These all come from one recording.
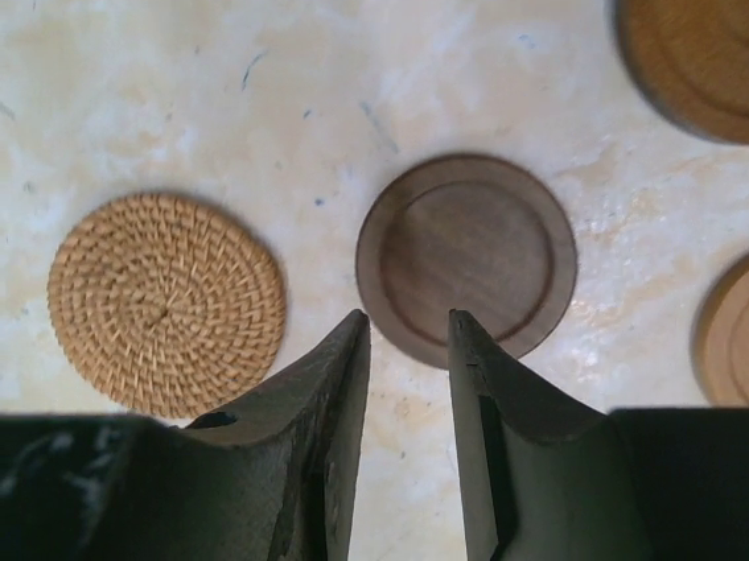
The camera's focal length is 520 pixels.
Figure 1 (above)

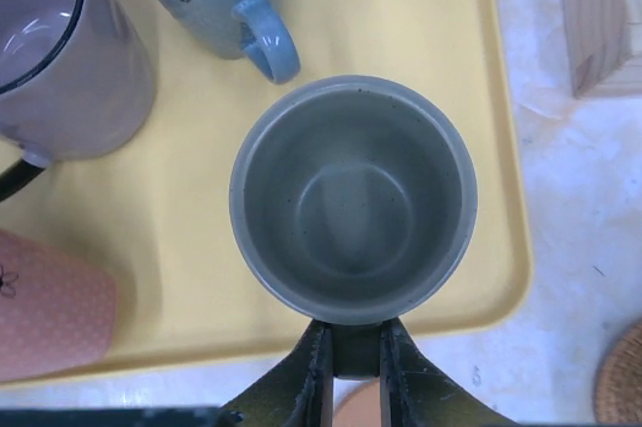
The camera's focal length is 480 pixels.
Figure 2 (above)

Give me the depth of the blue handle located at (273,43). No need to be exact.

about 19 centimeters

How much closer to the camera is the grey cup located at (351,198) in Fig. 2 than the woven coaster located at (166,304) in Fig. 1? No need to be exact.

6 centimeters

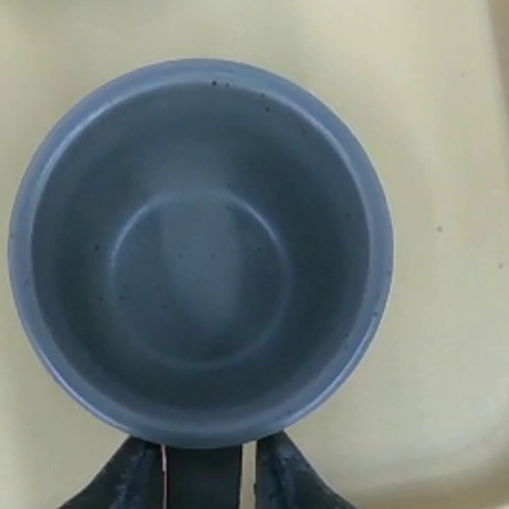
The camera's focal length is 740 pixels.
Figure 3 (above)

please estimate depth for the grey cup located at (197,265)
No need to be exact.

about 15 centimeters

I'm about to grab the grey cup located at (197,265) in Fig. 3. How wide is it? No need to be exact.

about 7 centimeters

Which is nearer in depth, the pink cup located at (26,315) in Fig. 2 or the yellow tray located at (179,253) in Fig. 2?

the pink cup

